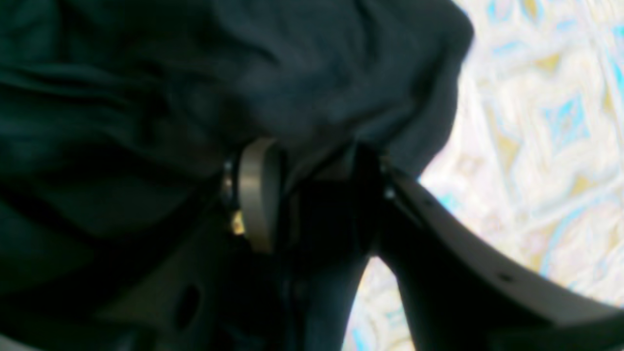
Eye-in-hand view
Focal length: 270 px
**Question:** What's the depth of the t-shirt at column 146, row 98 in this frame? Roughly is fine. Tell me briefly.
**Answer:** Estimated at 11 centimetres.

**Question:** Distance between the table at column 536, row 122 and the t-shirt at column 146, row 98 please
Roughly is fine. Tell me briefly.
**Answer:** 19 centimetres

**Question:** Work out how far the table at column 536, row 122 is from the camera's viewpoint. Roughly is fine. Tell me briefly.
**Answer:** 14 centimetres from the camera.

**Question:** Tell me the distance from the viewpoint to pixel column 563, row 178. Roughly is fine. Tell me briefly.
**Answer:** Estimated at 14 centimetres.

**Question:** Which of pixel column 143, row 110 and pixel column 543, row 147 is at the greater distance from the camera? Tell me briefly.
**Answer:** Pixel column 543, row 147 is more distant.

